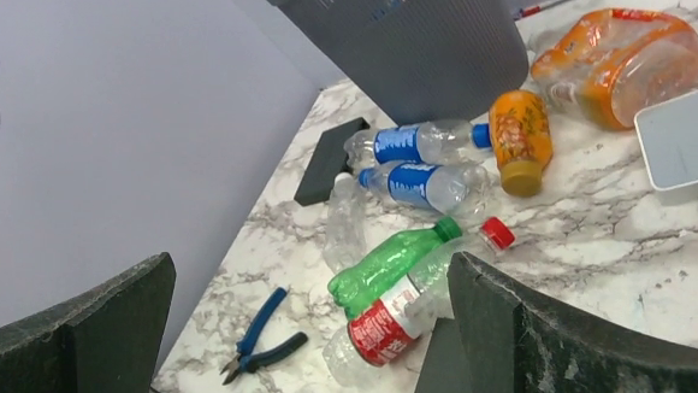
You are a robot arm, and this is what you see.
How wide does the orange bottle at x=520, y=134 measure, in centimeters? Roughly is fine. Somewhere near 7 centimeters.
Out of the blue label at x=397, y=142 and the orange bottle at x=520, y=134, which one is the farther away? I'd go with the blue label.
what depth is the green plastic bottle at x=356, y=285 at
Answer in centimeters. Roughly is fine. Its depth is about 51 centimeters.
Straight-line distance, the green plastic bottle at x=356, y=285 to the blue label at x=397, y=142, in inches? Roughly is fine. Roughly 9 inches in a straight line.
